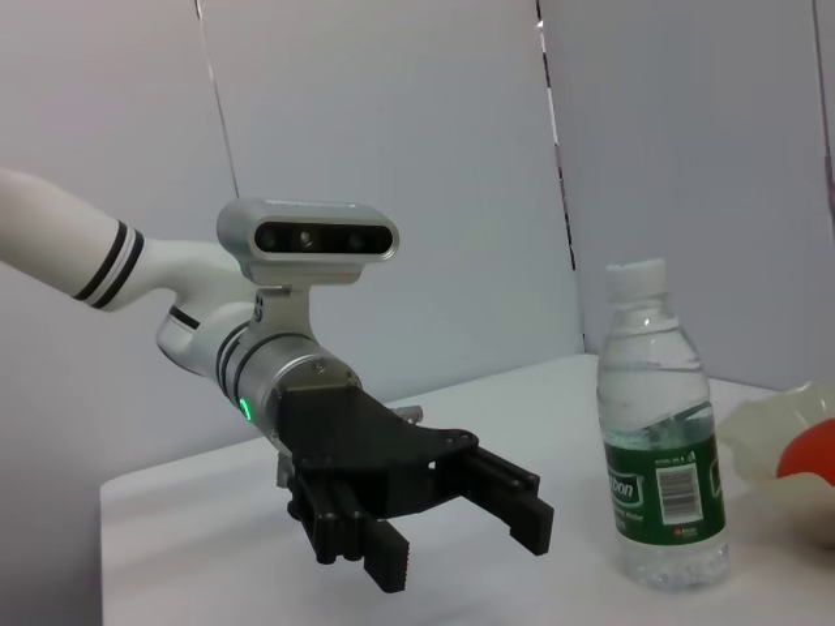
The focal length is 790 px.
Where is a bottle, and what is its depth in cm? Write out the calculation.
Position in the image: (654, 391)
Opposite edges: (633, 263), (682, 588)
Apparent span = √((682 - 633)² + (588 - 263)²) = 329 px
Actual span ≈ 17.5 cm
Distance = focal length · actual span / apparent span = 790 · 17.5 / 329 = 42.0 cm
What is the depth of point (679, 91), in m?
0.768
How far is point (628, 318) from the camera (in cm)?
42.3
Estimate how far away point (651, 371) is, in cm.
41.7
